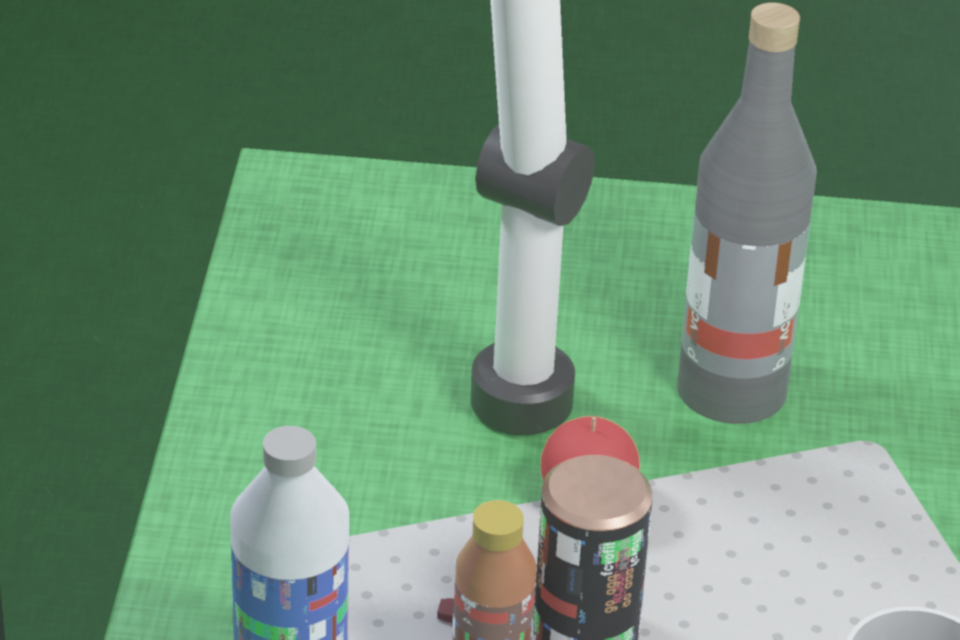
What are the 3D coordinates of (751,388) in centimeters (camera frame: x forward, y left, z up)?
(193.0, -18.2, -4.6)

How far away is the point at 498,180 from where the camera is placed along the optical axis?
1.820m

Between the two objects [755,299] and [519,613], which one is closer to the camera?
[519,613]

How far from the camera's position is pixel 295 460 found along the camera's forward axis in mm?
1624

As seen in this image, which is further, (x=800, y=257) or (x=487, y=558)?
(x=800, y=257)

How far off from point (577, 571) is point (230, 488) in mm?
282

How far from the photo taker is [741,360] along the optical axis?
1.914 m

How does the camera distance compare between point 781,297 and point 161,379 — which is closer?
point 781,297

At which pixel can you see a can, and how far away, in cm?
(592, 550), 169.4 cm

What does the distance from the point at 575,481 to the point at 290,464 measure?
185 mm

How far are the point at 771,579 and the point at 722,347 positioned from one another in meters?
0.170

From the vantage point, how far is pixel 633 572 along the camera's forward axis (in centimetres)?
171.8

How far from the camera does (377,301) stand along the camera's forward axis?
2.040 metres

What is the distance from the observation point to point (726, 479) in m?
1.902

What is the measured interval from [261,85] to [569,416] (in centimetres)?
183.4

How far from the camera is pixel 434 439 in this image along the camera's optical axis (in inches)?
75.75

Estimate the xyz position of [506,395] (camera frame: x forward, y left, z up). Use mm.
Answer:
(1910, -18, -50)

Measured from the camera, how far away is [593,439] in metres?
1.839
